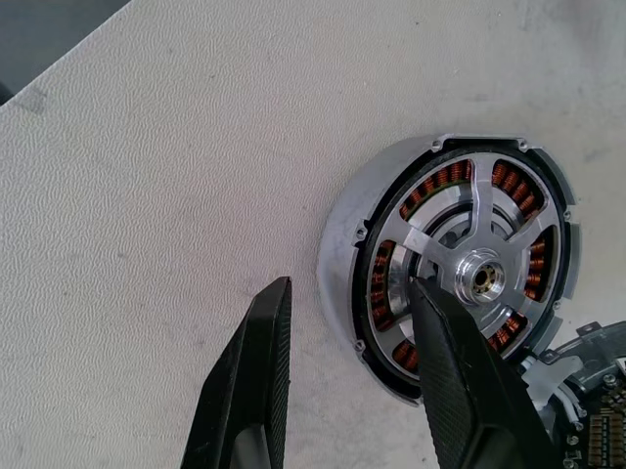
Question: Compute the depth of pixel (40, 316) in camera coordinates. Answer in millimeters. No need to be exact. Just the number.
Answer: 117

Question: what is distance of pixel (289, 179) to the camera
Answer in millimeters. No need to be exact. Just the number.
Answer: 137

Question: Check whether the distance from the camera to the housing near (345, 262) is below 300 millimetres. Answer yes or no.
Answer: yes

Question: Does the camera see pixel (605, 141) at a greater distance than pixel (423, 34)? Answer yes or no.
Answer: yes

Question: Depth estimate for pixel (162, 358), please. Answer in millimeters. No need to be exact. Just the number.
Answer: 131

Question: Estimate depth: pixel (323, 56). Answer in millimeters. No need to be exact. Just the number.
Answer: 133

Question: Estimate the camera's range to pixel (587, 451). Answer in millimeters. No need to be exact. Just the number.
Answer: 109

